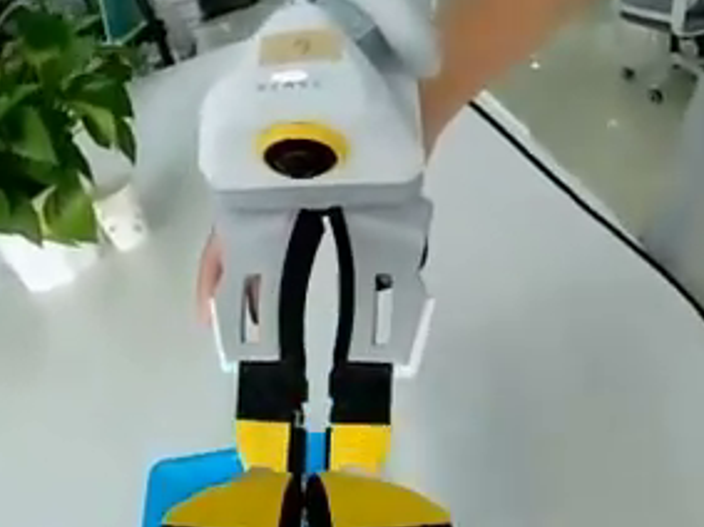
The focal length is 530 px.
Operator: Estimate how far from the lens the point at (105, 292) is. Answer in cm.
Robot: 56.6 cm
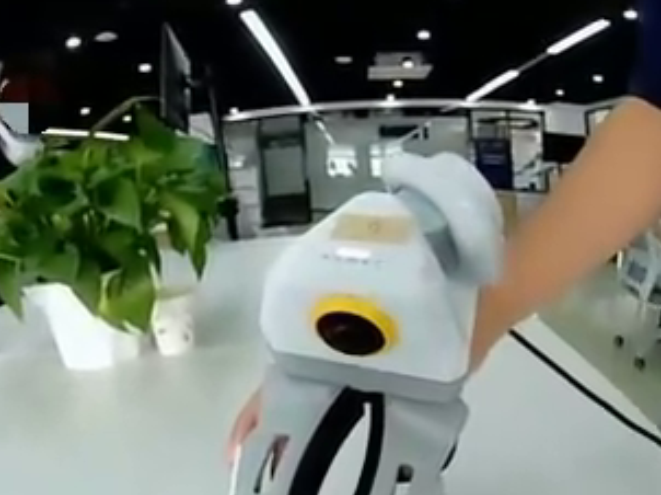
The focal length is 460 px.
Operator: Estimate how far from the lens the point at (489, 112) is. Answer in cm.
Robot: 563.8 cm
